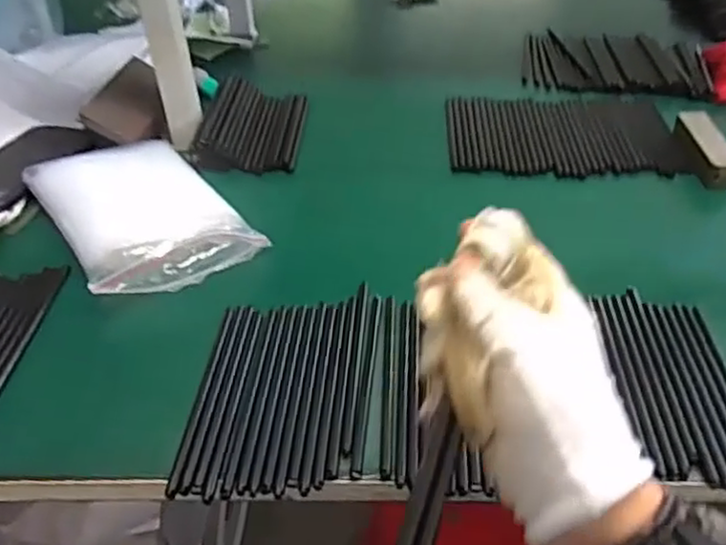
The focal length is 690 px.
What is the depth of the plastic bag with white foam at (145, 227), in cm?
65.8
